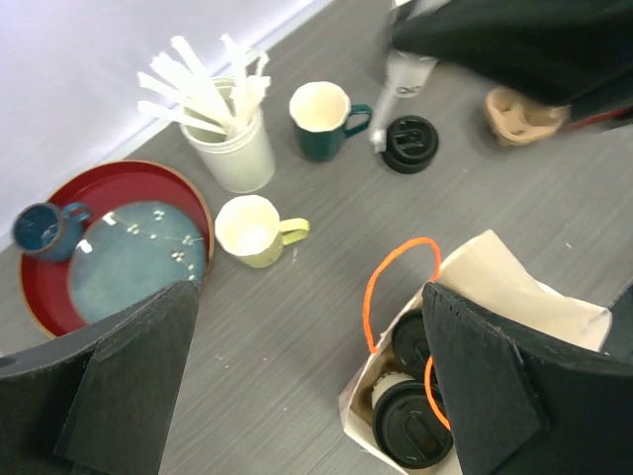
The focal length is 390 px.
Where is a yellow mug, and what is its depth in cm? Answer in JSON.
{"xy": [251, 232], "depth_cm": 51.4}
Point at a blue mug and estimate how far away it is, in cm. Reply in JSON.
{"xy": [46, 232], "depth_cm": 59.3}
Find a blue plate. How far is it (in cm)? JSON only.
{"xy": [143, 246], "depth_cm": 60.0}
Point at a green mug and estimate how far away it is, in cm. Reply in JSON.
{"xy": [319, 106], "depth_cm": 57.9}
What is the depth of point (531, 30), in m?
0.127
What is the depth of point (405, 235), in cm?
60.7
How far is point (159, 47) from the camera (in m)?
0.607
